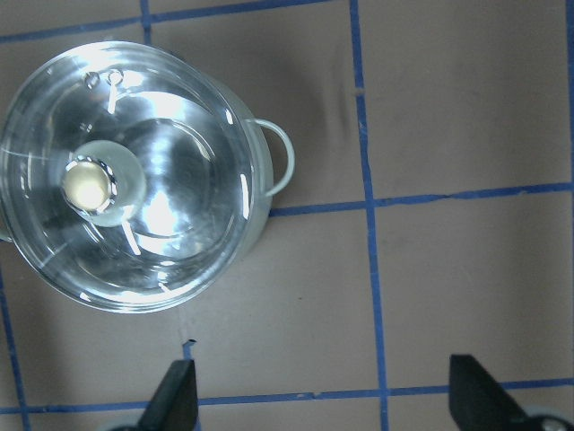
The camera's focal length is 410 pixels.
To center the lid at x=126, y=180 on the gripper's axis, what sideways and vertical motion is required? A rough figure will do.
Move the gripper 14 centimeters left and 7 centimeters up.
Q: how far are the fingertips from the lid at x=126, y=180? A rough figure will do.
Looks like 24 centimeters.
